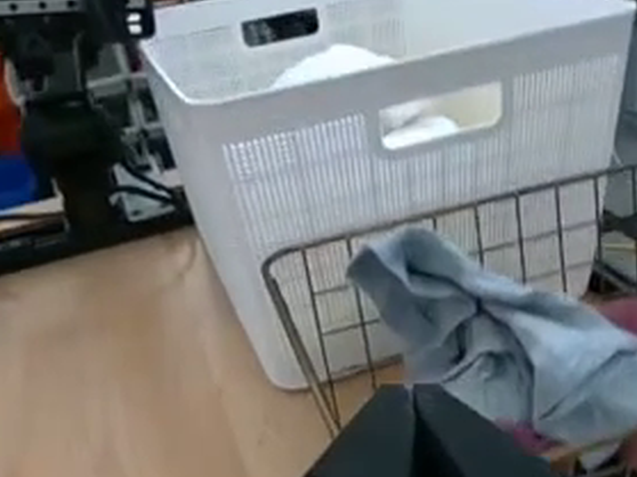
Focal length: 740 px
### Depth-wise, which is further back, the spot at pixel (144, 343) or the spot at pixel (574, 44)?
The spot at pixel (144, 343)

### I'd like the distance from the camera to the spot at pixel (444, 23).
71.6 cm

### Is the spot at pixel (528, 254) in excess of 30 cm from the lens? Return a boolean.
True

### Camera distance of the spot at pixel (565, 265)?
53.5 cm

### If I'm looking through this camera, how far away is the spot at pixel (81, 384)?
56.8 cm

### Camera distance of the spot at pixel (23, 302)?
71.2 cm

